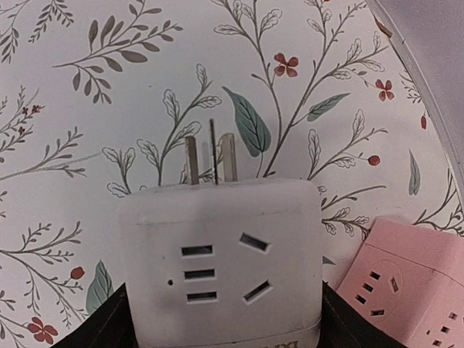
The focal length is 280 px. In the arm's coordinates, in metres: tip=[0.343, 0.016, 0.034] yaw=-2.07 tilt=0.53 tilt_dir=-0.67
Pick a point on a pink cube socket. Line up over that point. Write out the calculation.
Pink cube socket: pixel (409, 280)
Going straight down, the gripper lands at: (222, 294)
Offset right in the image ≈ 0.073 m
Offset up in the image ≈ 0.000 m
Image right, in the arm's axes = (cos(yaw), sin(yaw)) = (cos(-2.07), sin(-2.07)) = (-0.479, -0.878)
Image up, in the arm's axes = (-sin(yaw), cos(yaw)) = (0.878, -0.479)
Move = offset right × image right + offset up × image up = 0.073 × (-0.479, -0.878) + 0.000 × (0.878, -0.479) = (-0.035, -0.064) m
Goal = tip + move = (0.343, 0.016) + (-0.035, -0.064) = (0.308, -0.048) m
Length of the move = √((-0.035)² + (-0.064)²) = 0.073 m
Already lined up (within 0.02 m)? 0.073 ≥ 0.02, so no
